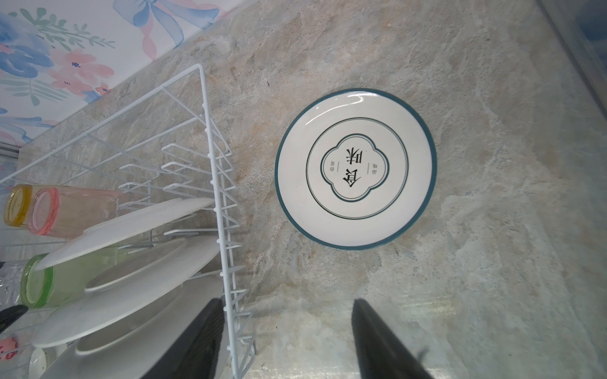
Distance, please: fingertips to the pink tumbler.
[A] 36.2 centimeters
[B] 70.8 centimeters
Answer: [A]
